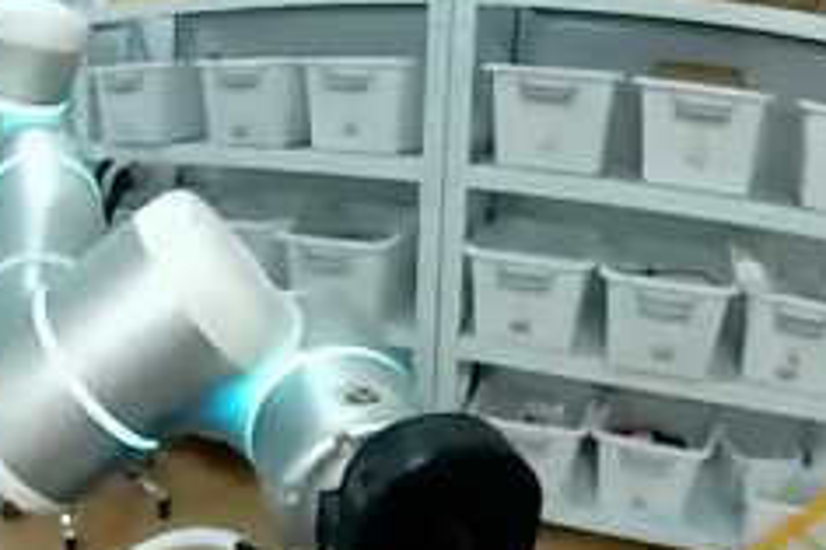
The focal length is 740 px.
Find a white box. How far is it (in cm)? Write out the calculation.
Location: (547, 110)
Opposite edges: (495, 116), (607, 124)
Span in the image = √((607 − 495)² + (124 − 116)²) = 112 px
Physical span ≈ 24.3 cm
Distance = focal length × physical span / span in the image = 740 × 24.3 / 112 = 160.6 cm
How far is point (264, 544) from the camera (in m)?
1.83
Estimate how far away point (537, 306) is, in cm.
169.3
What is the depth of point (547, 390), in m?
2.02
